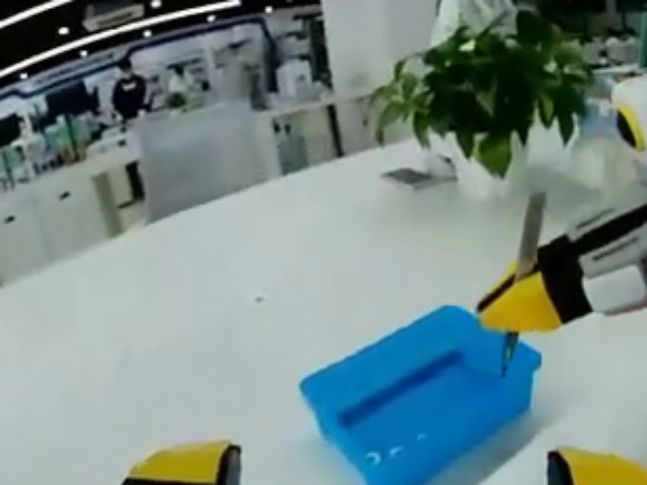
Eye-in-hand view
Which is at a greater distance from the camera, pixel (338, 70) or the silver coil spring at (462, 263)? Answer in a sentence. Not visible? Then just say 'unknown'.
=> unknown
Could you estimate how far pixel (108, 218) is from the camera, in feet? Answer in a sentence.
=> The distance between the lens and pixel (108, 218) is 8.1 feet.
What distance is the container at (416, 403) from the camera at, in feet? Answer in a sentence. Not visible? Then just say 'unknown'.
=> The container at (416, 403) lies at roughly 1.2 feet from the camera.
